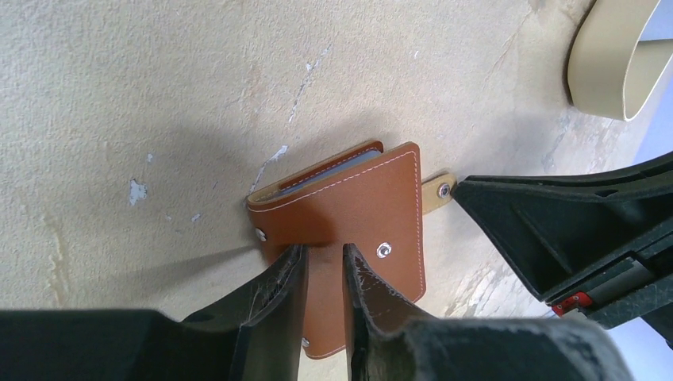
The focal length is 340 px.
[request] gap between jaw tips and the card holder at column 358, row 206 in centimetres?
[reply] Approximately 2.5 centimetres
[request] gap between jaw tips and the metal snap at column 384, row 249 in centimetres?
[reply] Approximately 3.9 centimetres
